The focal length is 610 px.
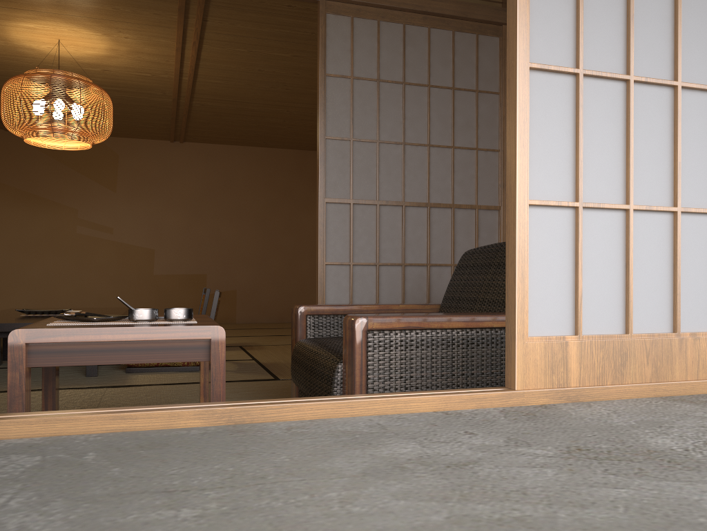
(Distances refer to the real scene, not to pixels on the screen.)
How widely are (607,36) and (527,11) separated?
2585mm

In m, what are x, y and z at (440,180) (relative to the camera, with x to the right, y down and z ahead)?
(0.57, -0.63, 3.98)

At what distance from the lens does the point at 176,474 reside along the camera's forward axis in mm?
800

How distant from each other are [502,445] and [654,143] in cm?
306

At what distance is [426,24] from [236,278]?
6.06 metres

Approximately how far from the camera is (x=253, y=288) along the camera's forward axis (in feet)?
28.5

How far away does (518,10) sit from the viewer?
1.26 meters

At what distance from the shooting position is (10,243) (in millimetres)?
7757

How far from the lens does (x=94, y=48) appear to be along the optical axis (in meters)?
5.00

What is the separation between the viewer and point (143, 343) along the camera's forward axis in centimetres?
166

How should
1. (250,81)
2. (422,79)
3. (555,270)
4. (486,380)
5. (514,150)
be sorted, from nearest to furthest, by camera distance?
(514,150) < (486,380) < (555,270) < (422,79) < (250,81)

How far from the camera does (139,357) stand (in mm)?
1654

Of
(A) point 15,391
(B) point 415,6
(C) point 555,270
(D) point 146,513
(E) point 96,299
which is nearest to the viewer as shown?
(D) point 146,513

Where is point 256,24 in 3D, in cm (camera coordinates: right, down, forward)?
(-71, -186, 451)

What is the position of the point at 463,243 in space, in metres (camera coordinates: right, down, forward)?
(0.66, -0.21, 3.67)

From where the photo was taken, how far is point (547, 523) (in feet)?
2.12

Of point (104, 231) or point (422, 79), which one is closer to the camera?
point (422, 79)

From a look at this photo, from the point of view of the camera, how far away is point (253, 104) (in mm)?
6559

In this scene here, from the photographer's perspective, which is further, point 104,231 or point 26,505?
point 104,231

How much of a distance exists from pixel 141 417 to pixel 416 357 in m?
0.88

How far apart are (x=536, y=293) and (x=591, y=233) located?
1.80ft

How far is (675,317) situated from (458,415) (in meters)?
0.61

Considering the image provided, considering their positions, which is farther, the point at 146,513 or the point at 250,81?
the point at 250,81
